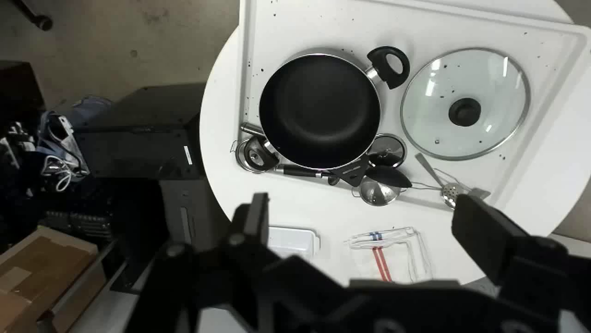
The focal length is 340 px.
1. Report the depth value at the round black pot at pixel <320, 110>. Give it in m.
0.789 meters
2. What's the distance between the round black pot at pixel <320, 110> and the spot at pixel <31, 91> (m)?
1.973 meters
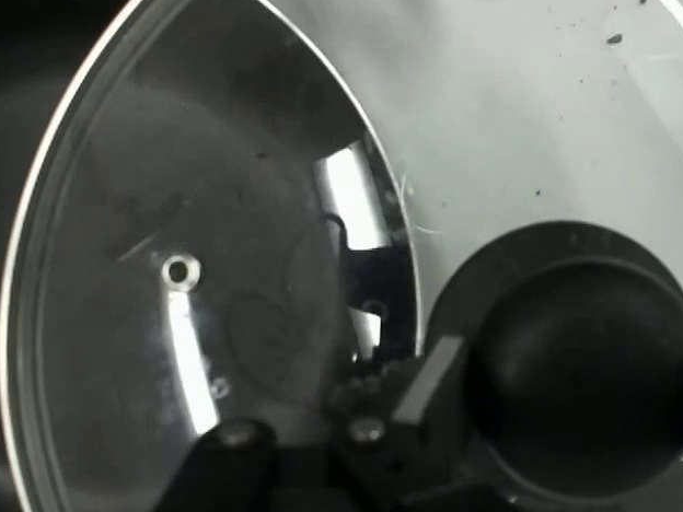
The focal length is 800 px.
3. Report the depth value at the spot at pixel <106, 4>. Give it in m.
0.296 meters
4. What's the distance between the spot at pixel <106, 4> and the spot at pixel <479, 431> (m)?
0.214 meters
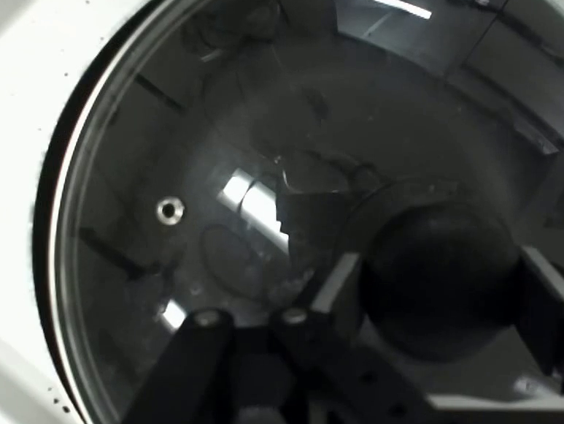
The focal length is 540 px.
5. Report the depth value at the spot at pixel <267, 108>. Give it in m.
0.212 meters
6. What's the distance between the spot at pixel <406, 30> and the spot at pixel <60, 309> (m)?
0.166 meters
